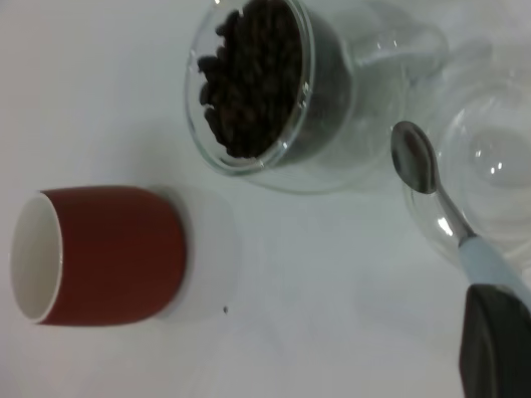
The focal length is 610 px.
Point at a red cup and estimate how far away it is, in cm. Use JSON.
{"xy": [99, 251], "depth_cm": 36.8}
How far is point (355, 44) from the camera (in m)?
0.327
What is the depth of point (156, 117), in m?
0.454
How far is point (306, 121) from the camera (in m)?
0.253
